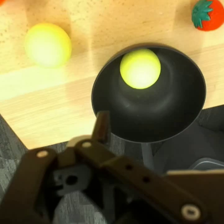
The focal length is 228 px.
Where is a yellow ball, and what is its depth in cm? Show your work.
Location: (140, 68)
Opposite edges: (122, 78), (158, 59)
Apparent size = √((158 − 122)² + (78 − 59)²) = 41 px
Physical size ≈ 5.9 cm
Depth = focal length × physical size ÷ apparent size = 228 × 5.9 ÷ 41 = 32.8 cm
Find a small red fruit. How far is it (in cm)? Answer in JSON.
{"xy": [214, 16], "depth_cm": 29.3}
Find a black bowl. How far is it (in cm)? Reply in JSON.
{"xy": [154, 124], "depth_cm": 40.1}
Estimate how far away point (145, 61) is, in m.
0.313
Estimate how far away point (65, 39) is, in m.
0.300
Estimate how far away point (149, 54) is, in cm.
31.7
